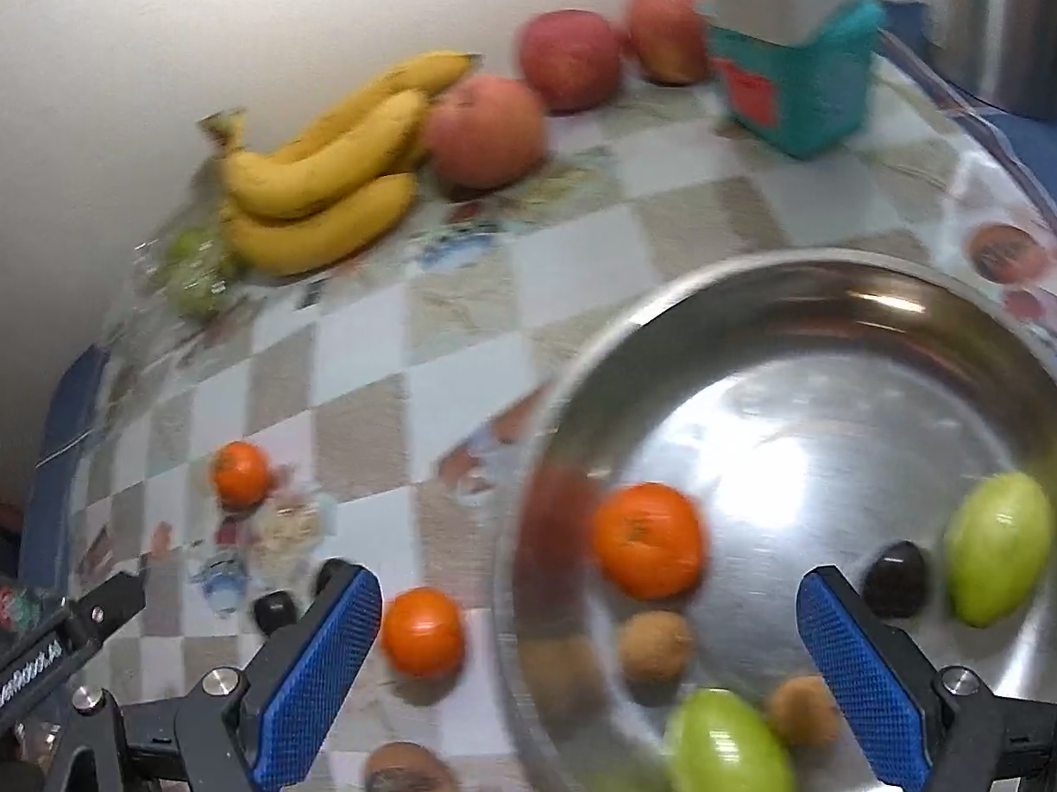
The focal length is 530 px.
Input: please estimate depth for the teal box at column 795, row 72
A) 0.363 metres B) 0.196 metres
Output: B)
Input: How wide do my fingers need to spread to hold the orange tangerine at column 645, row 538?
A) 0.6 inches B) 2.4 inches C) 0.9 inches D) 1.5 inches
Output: D)
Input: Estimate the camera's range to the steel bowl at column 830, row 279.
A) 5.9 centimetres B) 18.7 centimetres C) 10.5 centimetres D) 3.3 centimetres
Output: B)
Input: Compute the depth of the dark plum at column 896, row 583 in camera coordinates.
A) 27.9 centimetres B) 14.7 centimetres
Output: B)
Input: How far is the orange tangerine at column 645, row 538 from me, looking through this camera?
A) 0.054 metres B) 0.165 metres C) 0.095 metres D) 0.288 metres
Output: B)
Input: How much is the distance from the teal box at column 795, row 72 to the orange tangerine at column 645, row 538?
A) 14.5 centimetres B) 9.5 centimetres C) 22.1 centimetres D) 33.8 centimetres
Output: C)
